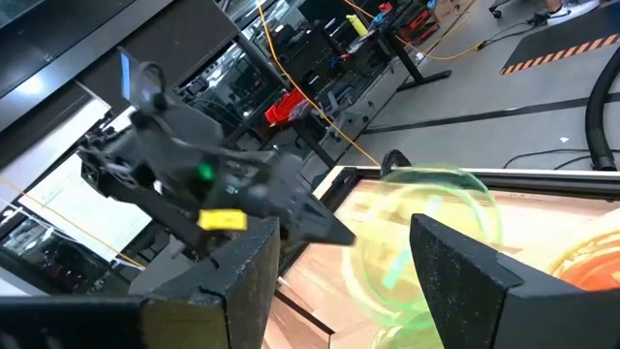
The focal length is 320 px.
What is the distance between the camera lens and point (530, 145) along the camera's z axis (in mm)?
1757

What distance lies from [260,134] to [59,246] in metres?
2.11

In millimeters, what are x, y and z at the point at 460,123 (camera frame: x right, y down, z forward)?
(1105, -392, 2411)

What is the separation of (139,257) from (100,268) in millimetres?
355

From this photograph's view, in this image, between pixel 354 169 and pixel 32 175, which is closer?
pixel 354 169

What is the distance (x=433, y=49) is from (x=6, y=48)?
14.431 ft

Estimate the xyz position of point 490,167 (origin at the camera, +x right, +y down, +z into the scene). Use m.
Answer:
(1.029, -0.044, 1.855)

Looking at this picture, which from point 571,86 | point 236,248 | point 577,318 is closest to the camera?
point 577,318

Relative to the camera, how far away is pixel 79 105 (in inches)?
114.95

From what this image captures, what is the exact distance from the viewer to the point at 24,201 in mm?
2649

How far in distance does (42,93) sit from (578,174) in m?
3.75

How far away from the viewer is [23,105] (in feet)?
8.98

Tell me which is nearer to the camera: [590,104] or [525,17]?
[590,104]

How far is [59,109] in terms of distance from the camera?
9.362ft

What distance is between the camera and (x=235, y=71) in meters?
3.39

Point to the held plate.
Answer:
(386,246)

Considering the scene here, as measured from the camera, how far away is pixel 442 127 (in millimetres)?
2553

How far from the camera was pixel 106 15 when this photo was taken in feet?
9.78
